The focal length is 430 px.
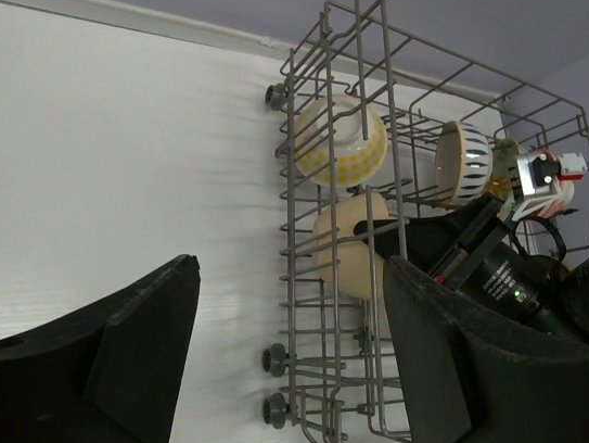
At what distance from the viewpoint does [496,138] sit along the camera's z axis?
73.8 cm

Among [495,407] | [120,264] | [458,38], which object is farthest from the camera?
[458,38]

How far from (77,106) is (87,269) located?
17.5 centimetres

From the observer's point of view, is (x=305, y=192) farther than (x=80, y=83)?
Yes

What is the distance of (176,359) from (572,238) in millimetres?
847

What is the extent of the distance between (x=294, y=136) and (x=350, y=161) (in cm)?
7.0

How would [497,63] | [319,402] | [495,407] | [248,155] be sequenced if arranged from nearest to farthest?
[495,407], [319,402], [248,155], [497,63]

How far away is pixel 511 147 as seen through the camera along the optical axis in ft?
1.89

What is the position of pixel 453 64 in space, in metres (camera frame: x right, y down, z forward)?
(0.271, -0.266, 0.705)

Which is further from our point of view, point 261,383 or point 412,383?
point 261,383

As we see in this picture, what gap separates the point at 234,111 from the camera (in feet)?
1.77

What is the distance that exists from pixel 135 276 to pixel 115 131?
159mm

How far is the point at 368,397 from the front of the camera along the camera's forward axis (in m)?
0.49

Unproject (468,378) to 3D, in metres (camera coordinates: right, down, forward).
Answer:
(0.029, 0.026, 0.070)

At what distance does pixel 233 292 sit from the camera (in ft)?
1.57

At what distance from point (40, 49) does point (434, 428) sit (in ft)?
1.71

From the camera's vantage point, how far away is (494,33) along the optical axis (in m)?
0.64

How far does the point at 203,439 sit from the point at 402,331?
37.8 cm

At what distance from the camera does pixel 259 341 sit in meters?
0.48

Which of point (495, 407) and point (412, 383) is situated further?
point (412, 383)

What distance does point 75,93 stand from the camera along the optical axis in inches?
18.00

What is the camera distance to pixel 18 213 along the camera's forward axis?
40.6 cm

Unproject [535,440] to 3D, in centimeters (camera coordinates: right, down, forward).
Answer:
(3.2, 2.9, 5.5)
